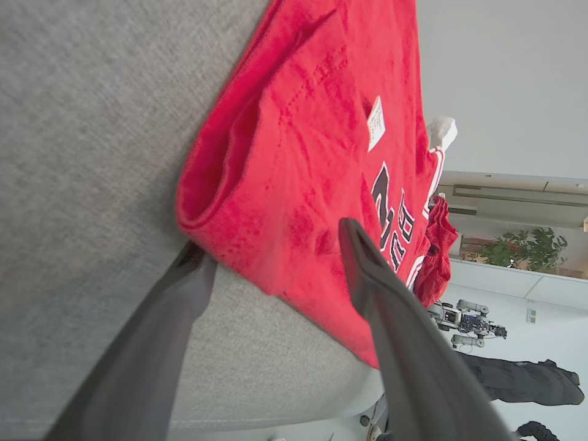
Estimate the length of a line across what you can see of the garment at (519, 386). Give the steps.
Actual size ≈ 19.6 cm
Opposite edges: (518, 401), (522, 362)
Size in pixels = sqrt((522 - 518)^2 + (401 - 362)^2) = 39 px
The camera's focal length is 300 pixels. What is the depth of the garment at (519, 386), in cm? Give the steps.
Depth = focal length * actual size / size in pixels = 300 * 19.6 / 39 = 150.8 cm
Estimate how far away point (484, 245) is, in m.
3.59
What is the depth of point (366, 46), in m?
0.15
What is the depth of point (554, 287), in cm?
247.1
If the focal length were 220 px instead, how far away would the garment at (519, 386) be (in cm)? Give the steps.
Depth = focal length * actual size / size in pixels = 220 * 19.6 / 39 = 110.6 cm
